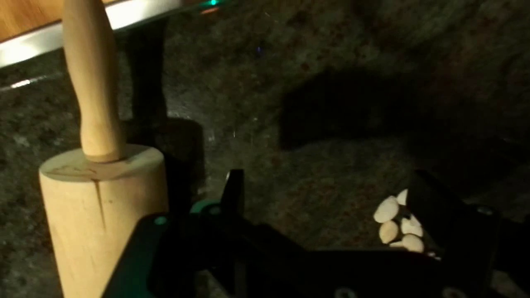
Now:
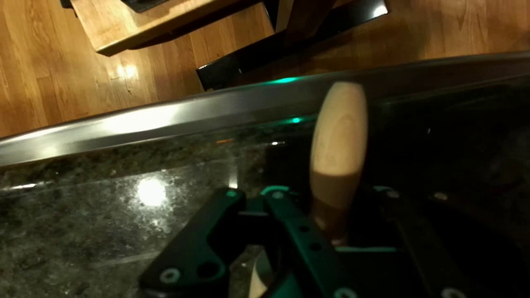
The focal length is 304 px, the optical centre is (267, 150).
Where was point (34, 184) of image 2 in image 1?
out of view
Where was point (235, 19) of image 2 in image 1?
out of view
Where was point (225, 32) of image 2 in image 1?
out of view
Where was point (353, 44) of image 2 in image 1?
out of view
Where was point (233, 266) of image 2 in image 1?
on the gripper
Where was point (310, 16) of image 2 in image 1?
out of view
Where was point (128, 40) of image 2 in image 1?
out of view
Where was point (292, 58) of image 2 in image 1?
out of view
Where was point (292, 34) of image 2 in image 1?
out of view
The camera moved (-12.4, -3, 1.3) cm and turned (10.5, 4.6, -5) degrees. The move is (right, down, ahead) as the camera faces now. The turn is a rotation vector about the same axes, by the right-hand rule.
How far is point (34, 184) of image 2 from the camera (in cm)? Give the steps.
In image 1: out of view, so can't triangulate
Depth by eye ≈ 18.0 cm
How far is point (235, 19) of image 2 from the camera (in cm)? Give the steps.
In image 1: out of view, so can't triangulate
Depth by eye ≈ 106.6 cm
